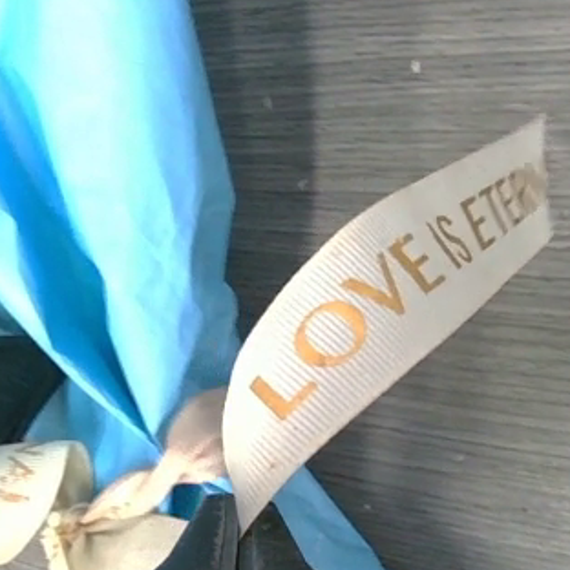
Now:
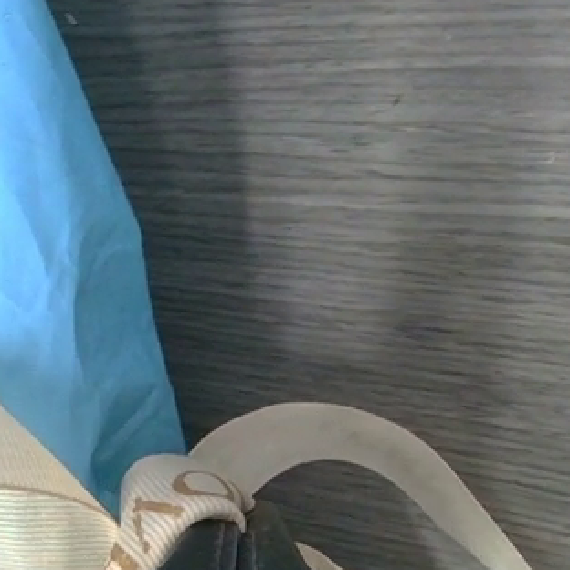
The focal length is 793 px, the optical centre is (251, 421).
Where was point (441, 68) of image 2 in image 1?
out of view
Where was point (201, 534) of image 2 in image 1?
on the gripper
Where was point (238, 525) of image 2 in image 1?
on the gripper
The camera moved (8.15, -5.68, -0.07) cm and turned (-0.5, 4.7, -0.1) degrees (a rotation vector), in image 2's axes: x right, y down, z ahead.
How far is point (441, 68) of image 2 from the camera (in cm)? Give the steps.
Match in image 1: out of view, so can't triangulate
Depth by eye: about 15.1 cm
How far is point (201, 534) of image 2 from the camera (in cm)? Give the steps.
Match in image 1: it moves with the camera, so can't triangulate
Depth by eye: about 11.9 cm
